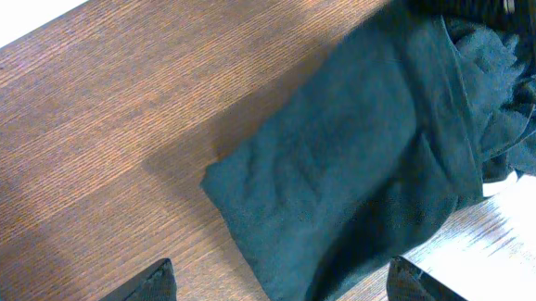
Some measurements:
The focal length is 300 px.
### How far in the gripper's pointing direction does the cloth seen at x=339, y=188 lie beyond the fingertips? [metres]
approximately 0.162 meters

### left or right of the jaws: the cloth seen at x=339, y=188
right

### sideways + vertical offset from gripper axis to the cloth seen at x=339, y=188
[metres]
0.050 meters to the right, 0.063 meters down

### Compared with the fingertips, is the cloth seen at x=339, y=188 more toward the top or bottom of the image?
top

